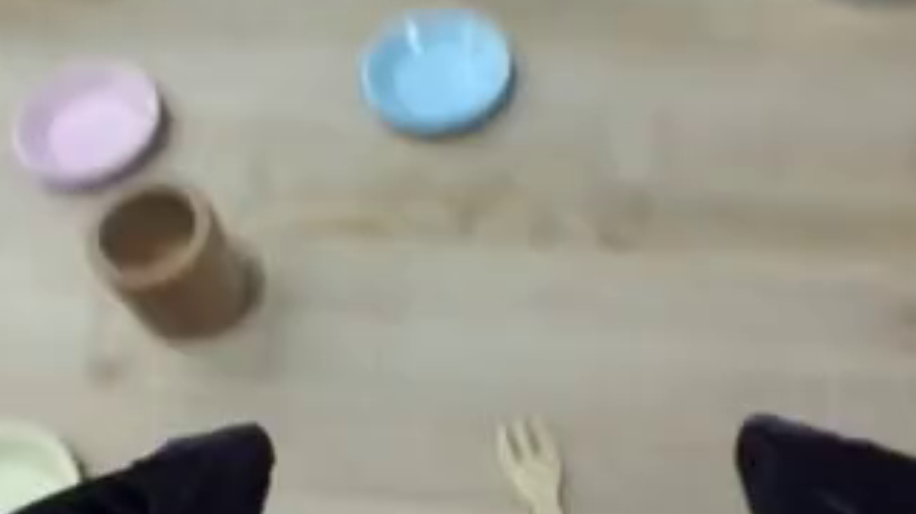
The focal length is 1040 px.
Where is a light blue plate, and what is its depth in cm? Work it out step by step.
Location: (436, 72)
Edge pixels: (363, 72), (513, 72)
Size in the image = 513 - 363 = 150 px
Real size ≈ 8.0 cm
Distance = focal length * real size / size in the image = 1040 * 8.0 / 150 = 55.5 cm
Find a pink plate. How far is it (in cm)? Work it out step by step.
Location: (91, 117)
Edge pixels: (38, 175), (140, 74)
Size in the image = sqrt((140 - 38)^2 + (175 - 74)^2) = 144 px
Real size ≈ 7.8 cm
Distance = focal length * real size / size in the image = 1040 * 7.8 / 144 = 56.3 cm
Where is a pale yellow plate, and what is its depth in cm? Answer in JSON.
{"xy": [4, 464], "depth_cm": 46.7}
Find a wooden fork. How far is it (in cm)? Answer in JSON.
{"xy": [524, 439], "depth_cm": 45.2}
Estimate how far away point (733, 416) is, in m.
0.46
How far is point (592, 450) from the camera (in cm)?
45.3
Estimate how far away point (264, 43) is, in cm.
57.7
